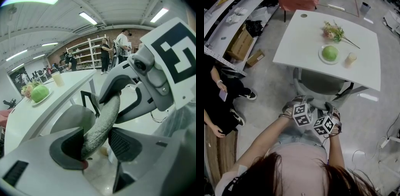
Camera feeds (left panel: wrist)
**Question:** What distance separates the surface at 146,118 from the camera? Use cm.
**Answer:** 82.2 cm.

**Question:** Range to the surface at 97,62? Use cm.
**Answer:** 359.9 cm.

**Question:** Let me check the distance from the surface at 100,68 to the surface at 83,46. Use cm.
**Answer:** 200.0 cm.

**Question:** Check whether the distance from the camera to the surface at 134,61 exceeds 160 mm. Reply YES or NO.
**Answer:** NO.

